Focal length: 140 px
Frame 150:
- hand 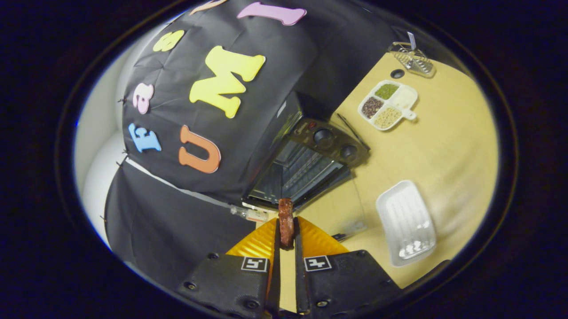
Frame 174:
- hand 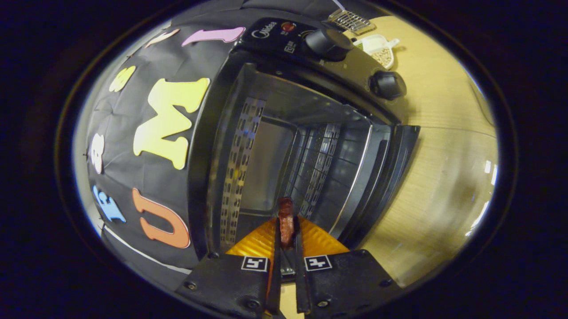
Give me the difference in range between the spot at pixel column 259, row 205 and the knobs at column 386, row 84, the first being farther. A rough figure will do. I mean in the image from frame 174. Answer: 220mm
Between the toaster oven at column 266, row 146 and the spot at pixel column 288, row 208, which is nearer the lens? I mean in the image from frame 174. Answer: the spot at pixel column 288, row 208
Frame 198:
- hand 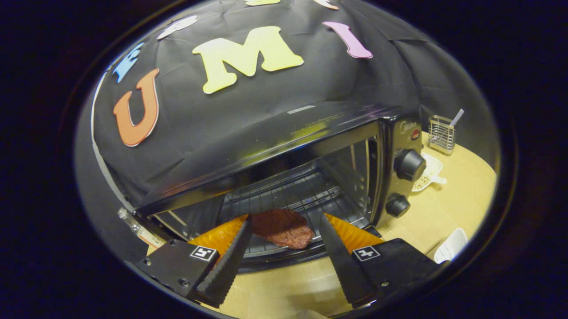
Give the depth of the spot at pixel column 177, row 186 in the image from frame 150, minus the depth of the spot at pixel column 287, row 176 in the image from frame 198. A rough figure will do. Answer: 525mm
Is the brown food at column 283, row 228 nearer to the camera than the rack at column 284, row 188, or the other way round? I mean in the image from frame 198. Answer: the brown food
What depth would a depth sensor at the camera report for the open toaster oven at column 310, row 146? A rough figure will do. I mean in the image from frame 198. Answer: 93mm
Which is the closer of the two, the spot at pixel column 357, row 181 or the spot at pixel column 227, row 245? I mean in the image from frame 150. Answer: the spot at pixel column 357, row 181
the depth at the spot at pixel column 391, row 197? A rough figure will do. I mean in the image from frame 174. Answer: 117mm
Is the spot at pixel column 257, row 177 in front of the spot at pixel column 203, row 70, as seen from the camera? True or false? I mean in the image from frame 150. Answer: true
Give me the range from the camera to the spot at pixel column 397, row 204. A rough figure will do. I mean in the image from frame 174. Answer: 120mm
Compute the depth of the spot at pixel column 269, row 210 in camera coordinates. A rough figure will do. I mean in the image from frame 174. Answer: 308mm
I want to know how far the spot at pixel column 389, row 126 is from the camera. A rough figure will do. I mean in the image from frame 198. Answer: 92mm
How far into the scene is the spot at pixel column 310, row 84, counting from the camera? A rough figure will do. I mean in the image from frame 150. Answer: 496mm
